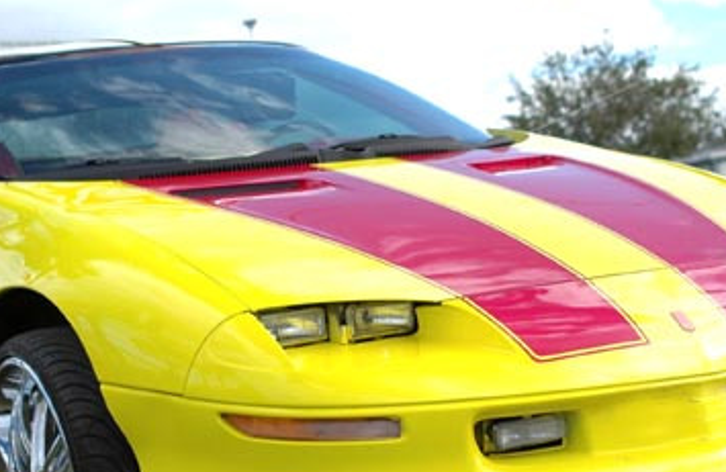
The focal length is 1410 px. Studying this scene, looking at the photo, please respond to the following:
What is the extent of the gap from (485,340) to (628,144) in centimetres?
4170

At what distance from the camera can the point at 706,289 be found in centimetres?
279

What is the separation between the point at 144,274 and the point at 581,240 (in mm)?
892

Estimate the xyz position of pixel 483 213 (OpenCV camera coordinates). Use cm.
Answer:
(25, -5, 295)

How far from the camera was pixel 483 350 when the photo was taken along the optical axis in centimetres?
252

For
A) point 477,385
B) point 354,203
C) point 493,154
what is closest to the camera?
point 477,385

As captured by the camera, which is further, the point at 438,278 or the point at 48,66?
the point at 48,66

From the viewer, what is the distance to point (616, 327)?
2.60 meters

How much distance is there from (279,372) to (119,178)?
3.29ft

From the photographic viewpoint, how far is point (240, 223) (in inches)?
110

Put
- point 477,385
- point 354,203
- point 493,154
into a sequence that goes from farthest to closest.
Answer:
point 493,154 > point 354,203 > point 477,385

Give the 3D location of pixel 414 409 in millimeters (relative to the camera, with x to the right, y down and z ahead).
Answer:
(88, 298, 2417)

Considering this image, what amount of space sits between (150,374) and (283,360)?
0.27 m

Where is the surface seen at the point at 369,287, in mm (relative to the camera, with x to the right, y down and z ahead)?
(11, 92, 2551)

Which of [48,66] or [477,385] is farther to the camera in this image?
[48,66]

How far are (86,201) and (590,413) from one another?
3.82 feet

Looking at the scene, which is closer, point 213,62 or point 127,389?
point 127,389

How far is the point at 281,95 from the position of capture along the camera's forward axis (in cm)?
389

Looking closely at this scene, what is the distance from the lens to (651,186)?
329 centimetres

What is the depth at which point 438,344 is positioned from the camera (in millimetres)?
2547

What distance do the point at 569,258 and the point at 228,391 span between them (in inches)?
29.9

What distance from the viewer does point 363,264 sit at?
2.62 metres

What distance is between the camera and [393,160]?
11.3 ft
